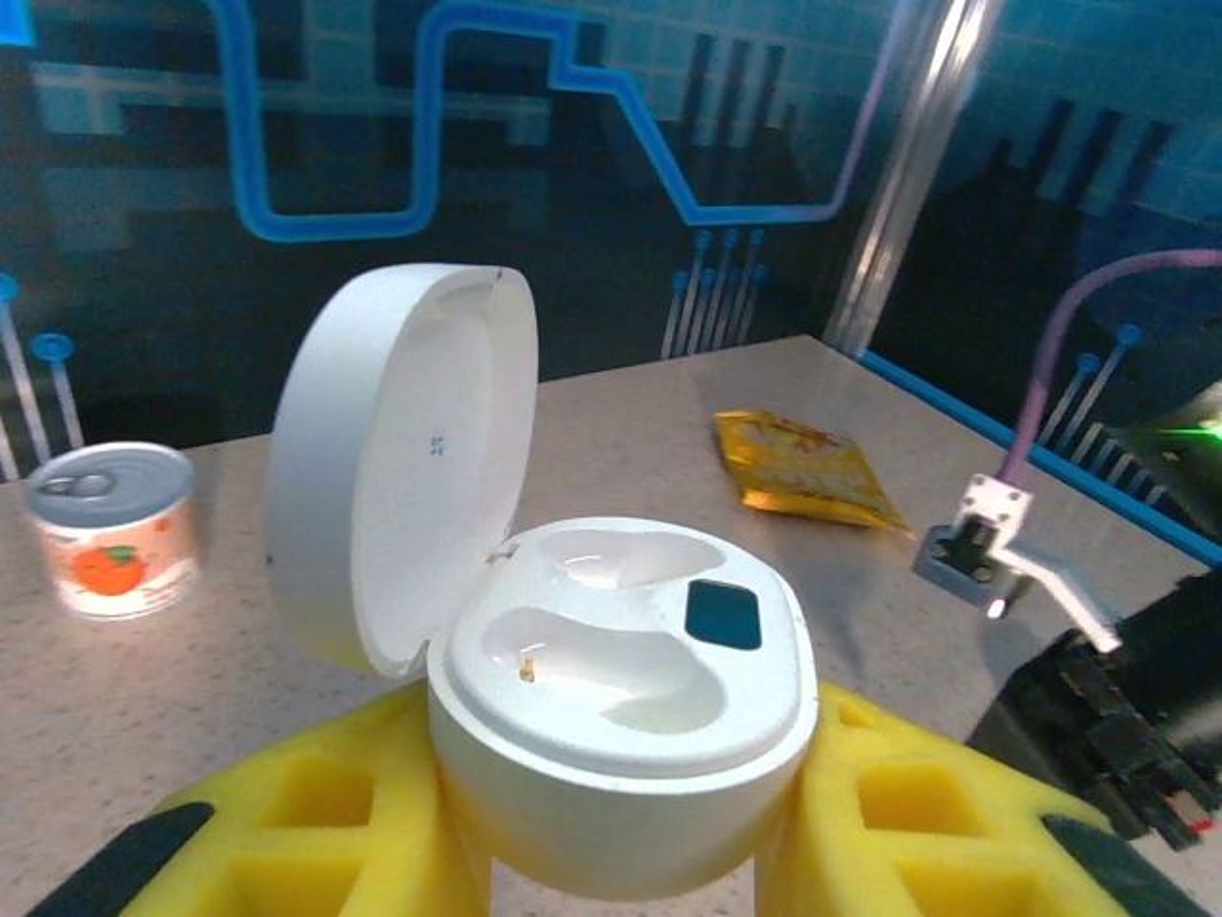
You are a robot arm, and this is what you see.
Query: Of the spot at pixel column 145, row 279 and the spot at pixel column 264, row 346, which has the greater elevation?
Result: The spot at pixel column 145, row 279
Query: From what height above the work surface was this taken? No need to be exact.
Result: About 32 cm
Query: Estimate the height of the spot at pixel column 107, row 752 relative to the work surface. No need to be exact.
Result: About 0 cm
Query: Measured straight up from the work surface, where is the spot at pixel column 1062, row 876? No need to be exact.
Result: About 28 cm
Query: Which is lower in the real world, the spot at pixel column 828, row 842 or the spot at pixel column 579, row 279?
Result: The spot at pixel column 579, row 279
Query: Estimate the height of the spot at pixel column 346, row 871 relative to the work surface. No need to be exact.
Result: About 26 cm
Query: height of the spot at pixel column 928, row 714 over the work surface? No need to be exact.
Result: About 0 cm
